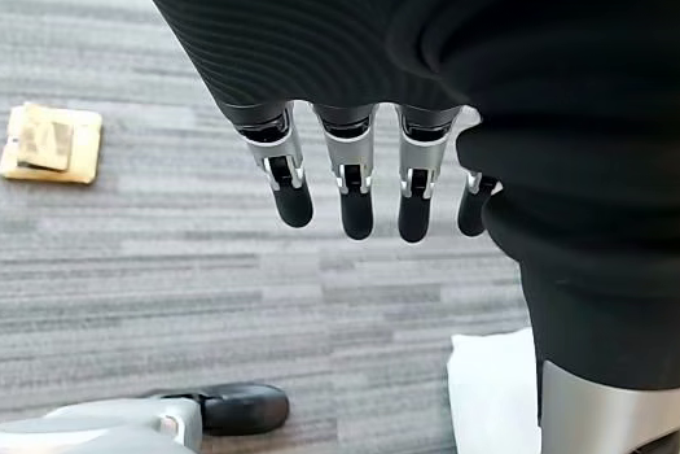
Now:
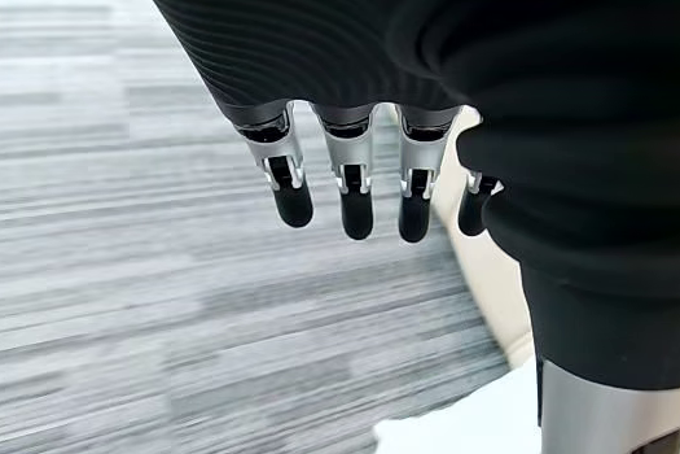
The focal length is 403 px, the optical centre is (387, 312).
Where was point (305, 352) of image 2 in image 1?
[410, 275]
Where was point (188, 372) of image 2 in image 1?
[333, 273]
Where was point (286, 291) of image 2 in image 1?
hidden
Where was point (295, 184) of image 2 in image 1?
on the gripper
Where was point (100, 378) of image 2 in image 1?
[278, 264]
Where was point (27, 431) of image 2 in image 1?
[233, 289]
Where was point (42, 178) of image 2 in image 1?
hidden
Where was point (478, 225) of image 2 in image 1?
on the gripper
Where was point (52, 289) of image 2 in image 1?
[246, 193]
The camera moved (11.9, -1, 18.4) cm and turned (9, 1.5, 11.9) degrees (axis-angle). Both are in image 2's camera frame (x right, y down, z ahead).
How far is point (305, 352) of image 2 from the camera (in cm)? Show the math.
In image 1: (410, 275)
Lens distortion: small
With the camera's turn undone = (410, 275) rotated by (-9, -1.5, -11.9) degrees = (398, 335)
Parallax in x = 398 - 305 = 93 px
Pixels from centre = 398 - 387 = 11 px
Depth = (focal length * move right - pixels from centre * move ahead) / parallax = (403 * 11.9 - 11 * 18.4) / 93 = (4795.7 - 202.4) / 93 = 4593.3 / 93 = 49.4 cm
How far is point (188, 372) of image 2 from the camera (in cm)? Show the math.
In image 1: (333, 273)
Lens distortion: small
With the camera's turn undone = (333, 273) rotated by (-9, -1.5, -11.9) degrees = (322, 349)
Parallax in x = 322 - 188 = 134 px
Pixels from centre = 322 - 387 = -65 px
Depth = (focal length * move right - pixels from centre * move ahead) / parallax = (403 * 11.9 - (-65) * 18.4) / 134 = (4795.7 - (-1196)) / 134 = 5991.7 / 134 = 44.7 cm
